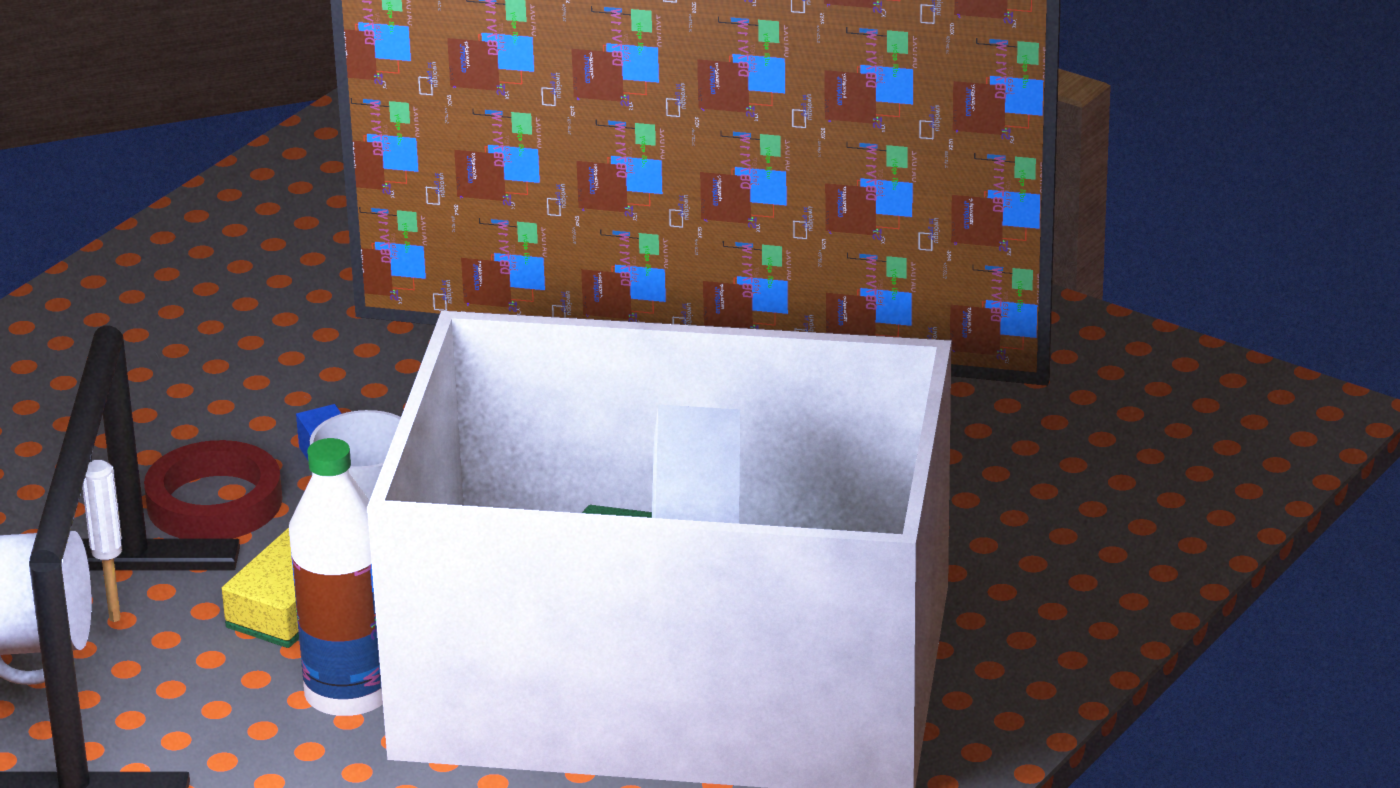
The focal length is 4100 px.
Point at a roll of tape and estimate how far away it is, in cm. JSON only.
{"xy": [209, 465], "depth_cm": 325.6}
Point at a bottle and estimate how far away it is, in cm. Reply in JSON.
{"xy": [335, 587], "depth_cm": 293.2}
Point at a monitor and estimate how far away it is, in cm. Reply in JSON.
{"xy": [709, 165], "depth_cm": 306.5}
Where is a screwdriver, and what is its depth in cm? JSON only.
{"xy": [103, 526], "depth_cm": 299.2}
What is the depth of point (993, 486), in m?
3.23
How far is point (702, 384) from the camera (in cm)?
303.6
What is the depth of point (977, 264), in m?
3.06
